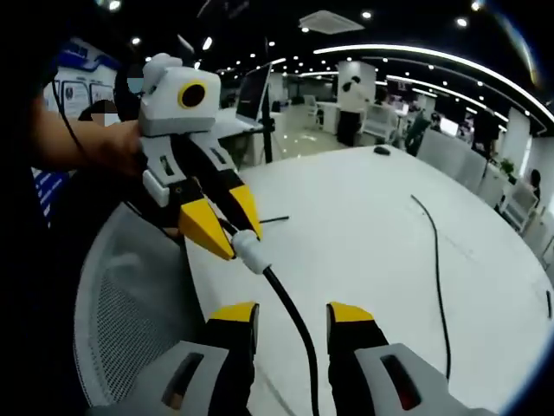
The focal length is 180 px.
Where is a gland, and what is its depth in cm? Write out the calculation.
Position in the image: (244, 250)
Opposite edges: (239, 230), (259, 274)
Apparent size = sqrt((259 - 239)**2 + (274 - 230)**2) = 48 px
Physical size ~ 3.2 cm
Depth = focal length * physical size / apparent size = 180 * 3.2 / 48 = 12.0 cm
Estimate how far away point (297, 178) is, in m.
0.591
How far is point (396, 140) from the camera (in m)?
2.783
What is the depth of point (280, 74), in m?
4.646
